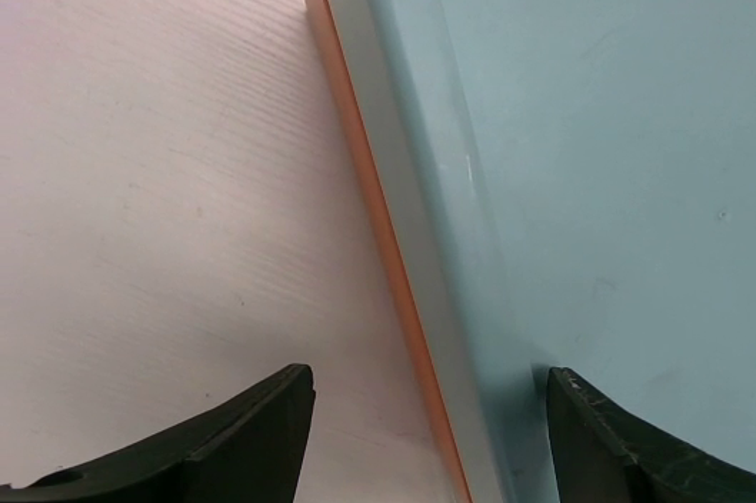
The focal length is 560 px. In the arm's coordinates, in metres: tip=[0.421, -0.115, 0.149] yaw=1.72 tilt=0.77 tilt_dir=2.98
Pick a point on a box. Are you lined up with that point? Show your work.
Box: at (643, 183)
Where the gripper would land, going straight down: (360, 307)
Gap right in the image: about 0.055 m
Gap up in the image: about 0.051 m
Image right, in the arm's axes = (cos(yaw), sin(yaw)) = (cos(1.72), sin(1.72)) = (-0.149, 0.989)
Image up, in the arm's axes = (-sin(yaw), cos(yaw)) = (-0.989, -0.149)
Move = gap right * image right + gap up * image up = 0.055 * (-0.149, 0.989) + 0.051 * (-0.989, -0.149) = (-0.059, 0.047) m
Goal = tip + move = (0.421, -0.115) + (-0.059, 0.047) = (0.362, -0.068) m
Length of the move = sqrt((-0.059)^2 + 0.047^2) = 0.075 m
Lined up (within 0.02 m)? 0.075 >= 0.02, so no
